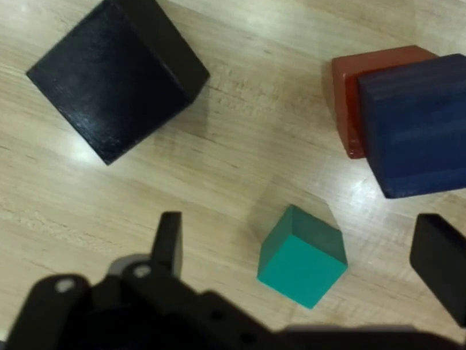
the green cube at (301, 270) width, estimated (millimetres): 60
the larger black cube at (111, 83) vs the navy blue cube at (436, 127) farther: larger black cube
